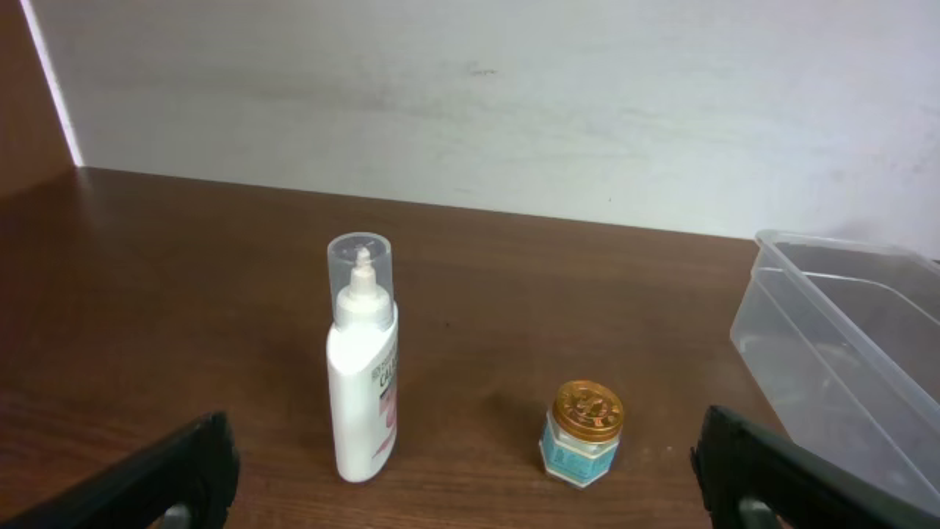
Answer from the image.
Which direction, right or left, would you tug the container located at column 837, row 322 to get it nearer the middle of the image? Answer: Left
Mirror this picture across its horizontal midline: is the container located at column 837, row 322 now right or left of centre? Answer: Right
